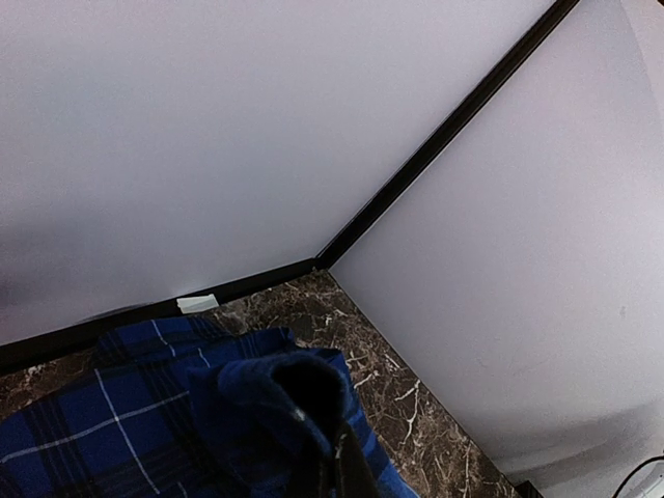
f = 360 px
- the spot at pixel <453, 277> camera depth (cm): 68
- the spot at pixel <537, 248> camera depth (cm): 59
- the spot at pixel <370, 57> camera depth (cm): 32
